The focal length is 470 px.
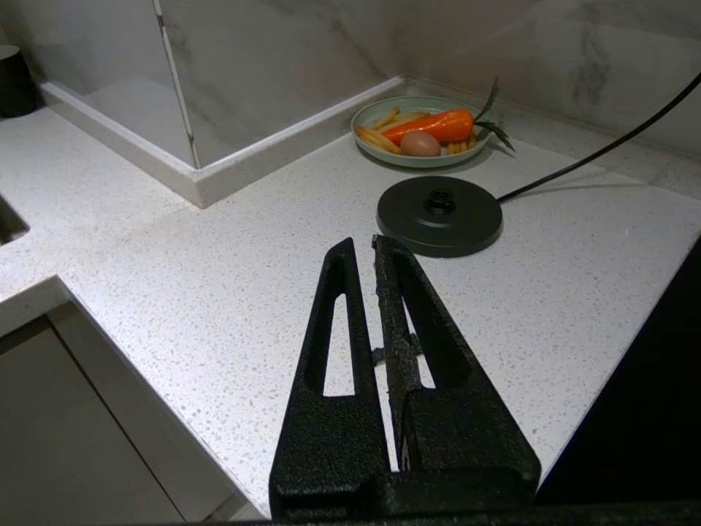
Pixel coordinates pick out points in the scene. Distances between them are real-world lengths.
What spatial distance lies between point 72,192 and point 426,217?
0.462m

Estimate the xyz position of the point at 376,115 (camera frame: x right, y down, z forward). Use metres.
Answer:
(0.038, -0.226, 0.724)

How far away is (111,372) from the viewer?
0.615m

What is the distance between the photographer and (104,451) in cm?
67.4

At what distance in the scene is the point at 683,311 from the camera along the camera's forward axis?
43.3 centimetres

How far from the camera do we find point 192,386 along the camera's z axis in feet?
1.264

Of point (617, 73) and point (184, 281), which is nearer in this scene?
point (184, 281)

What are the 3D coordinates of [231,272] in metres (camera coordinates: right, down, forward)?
(-0.126, 0.009, 0.489)

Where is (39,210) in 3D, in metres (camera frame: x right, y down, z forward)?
(-0.394, -0.066, 0.579)

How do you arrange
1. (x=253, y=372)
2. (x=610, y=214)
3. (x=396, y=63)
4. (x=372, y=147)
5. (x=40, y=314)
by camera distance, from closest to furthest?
(x=253, y=372), (x=40, y=314), (x=610, y=214), (x=372, y=147), (x=396, y=63)

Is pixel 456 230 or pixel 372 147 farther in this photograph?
pixel 372 147

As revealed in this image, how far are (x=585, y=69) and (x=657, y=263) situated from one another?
26.4 cm

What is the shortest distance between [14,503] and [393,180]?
652 millimetres

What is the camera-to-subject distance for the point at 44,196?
0.602 meters

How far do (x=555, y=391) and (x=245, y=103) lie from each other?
458mm

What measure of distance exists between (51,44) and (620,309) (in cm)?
82.5

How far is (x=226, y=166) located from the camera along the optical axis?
57.4 centimetres

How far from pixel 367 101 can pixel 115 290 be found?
1.503 feet

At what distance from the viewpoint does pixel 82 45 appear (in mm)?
604

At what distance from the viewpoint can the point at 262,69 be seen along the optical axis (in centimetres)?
56.7

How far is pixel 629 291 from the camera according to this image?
1.502 ft

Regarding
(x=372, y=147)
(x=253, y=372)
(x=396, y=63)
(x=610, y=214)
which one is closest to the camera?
(x=253, y=372)

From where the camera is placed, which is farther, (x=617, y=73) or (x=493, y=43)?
(x=493, y=43)
